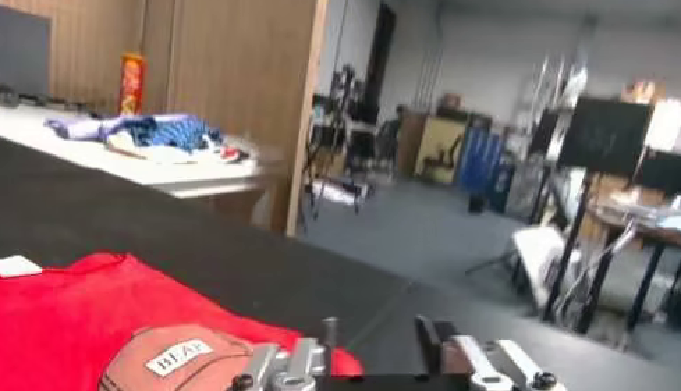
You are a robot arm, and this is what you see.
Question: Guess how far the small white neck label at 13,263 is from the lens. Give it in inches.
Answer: 15 in

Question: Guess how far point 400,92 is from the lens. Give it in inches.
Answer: 242 in

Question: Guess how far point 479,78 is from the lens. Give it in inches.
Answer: 227 in

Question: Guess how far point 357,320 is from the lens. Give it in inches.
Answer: 14 in

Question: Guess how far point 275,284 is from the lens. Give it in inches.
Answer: 15 in

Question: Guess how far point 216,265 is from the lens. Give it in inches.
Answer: 16 in

